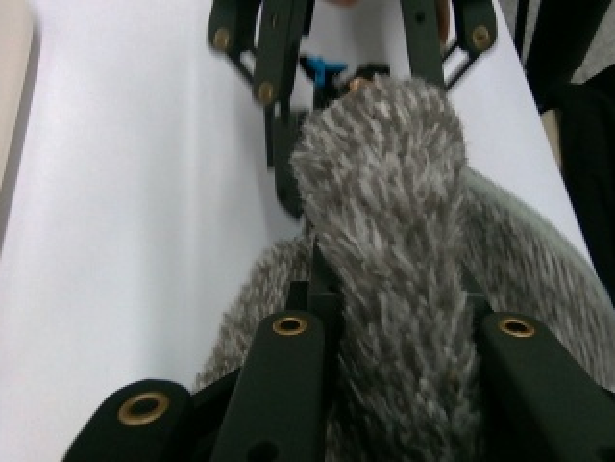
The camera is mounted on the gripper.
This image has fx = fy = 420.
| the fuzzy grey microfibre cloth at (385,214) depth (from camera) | 7.7 centimetres. |
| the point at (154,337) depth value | 19.1 centimetres. |
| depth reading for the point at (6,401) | 18.9 centimetres. |
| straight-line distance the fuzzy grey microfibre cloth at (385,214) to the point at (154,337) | 14.9 centimetres. |
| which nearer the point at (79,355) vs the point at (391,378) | The point at (391,378). |
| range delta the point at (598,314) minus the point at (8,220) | -13.0 centimetres. |
